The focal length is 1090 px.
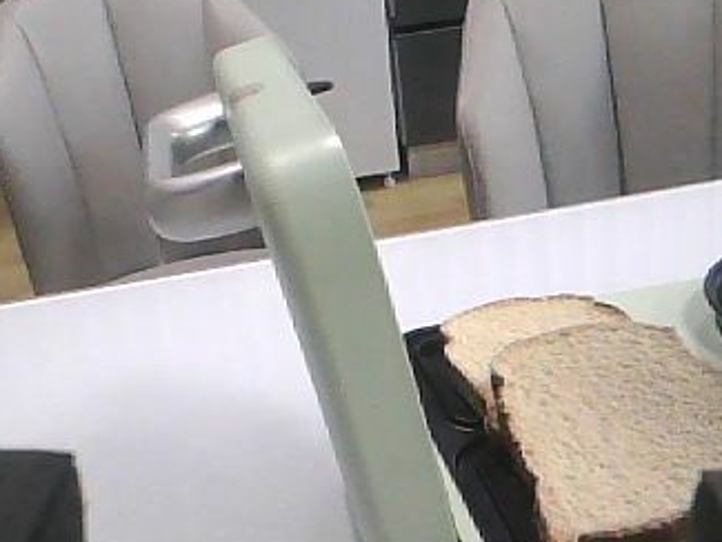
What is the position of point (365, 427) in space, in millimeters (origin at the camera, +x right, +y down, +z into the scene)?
(1, 51, 355)

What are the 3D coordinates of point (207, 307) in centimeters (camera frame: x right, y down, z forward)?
(-11.8, 2.8, 83.8)

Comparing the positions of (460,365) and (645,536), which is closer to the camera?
(645,536)

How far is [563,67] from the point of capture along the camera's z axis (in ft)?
4.63

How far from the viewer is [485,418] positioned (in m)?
0.51

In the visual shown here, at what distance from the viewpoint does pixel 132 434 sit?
2.201 ft

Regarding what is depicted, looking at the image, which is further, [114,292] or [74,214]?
[74,214]

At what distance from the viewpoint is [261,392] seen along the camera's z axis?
704 mm

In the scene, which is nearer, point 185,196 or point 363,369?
point 363,369

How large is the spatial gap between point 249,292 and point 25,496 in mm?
772

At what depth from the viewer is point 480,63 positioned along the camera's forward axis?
1.34 meters

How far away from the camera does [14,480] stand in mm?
95

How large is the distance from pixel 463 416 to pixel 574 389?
0.230 feet

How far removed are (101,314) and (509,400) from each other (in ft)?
1.50

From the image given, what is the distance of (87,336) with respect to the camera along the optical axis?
815mm

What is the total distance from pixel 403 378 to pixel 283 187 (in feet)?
0.24

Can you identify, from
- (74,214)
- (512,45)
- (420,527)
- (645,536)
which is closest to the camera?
(420,527)

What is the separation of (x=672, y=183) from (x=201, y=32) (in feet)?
2.49

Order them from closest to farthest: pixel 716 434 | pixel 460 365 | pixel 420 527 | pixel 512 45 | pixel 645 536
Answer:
pixel 420 527 → pixel 645 536 → pixel 716 434 → pixel 460 365 → pixel 512 45

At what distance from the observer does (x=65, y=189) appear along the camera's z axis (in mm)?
1629

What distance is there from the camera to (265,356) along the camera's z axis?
0.75 meters

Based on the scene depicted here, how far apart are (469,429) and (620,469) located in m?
0.10

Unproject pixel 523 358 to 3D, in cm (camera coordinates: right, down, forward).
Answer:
(7.6, 4.1, 50.7)
